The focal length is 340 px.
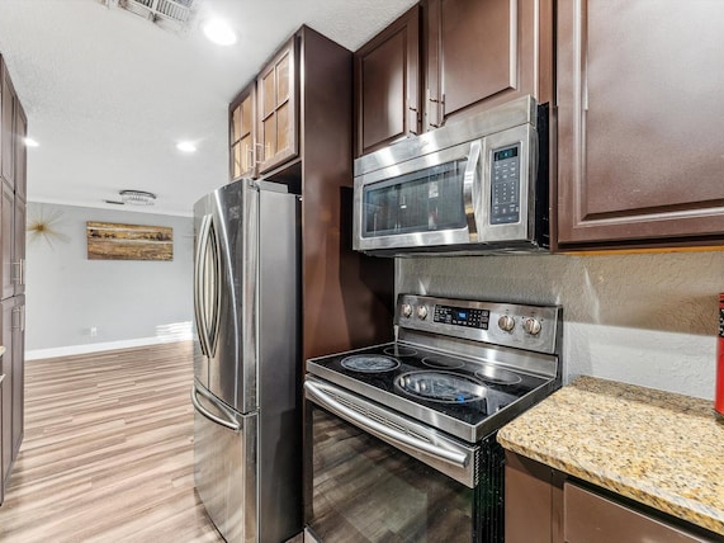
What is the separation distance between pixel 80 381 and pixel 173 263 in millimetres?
2584

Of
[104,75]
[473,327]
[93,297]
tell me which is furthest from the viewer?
[93,297]

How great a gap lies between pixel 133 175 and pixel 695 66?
4552 millimetres

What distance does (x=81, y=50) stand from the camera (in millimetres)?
1658

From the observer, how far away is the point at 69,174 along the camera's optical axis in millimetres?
3736

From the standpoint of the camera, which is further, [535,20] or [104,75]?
[104,75]

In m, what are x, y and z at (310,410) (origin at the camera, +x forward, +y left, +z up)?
(1.43, 0.22, -0.58)

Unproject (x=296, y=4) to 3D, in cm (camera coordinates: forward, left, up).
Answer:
(139, 27, 110)

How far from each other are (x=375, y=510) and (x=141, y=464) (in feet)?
6.57

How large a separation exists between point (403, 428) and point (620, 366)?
81 centimetres

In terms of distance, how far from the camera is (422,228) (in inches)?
50.6

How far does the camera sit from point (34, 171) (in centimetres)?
365

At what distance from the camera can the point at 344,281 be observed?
1708 millimetres

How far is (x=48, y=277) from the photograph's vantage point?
16.2ft

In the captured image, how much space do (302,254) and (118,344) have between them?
552 cm

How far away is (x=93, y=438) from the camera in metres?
2.61

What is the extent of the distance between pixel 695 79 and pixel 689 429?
2.72ft

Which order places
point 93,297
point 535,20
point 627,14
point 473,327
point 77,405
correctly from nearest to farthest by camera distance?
point 627,14, point 535,20, point 473,327, point 77,405, point 93,297

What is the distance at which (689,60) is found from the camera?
80cm

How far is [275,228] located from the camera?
4.97 ft

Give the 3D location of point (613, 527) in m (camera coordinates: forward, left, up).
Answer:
(0.66, -0.48, -0.49)

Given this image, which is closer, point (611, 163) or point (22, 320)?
point (611, 163)

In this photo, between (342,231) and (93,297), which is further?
(93,297)
